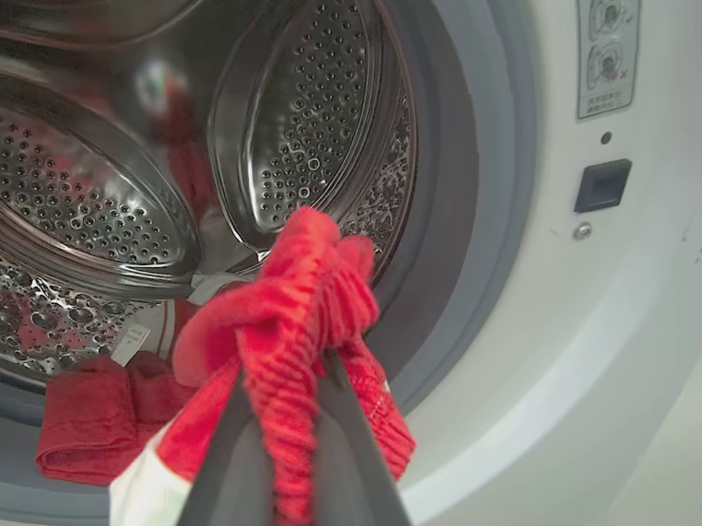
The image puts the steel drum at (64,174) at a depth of 436 mm.
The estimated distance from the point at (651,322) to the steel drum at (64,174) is 501 mm.
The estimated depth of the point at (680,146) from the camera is 166 mm.
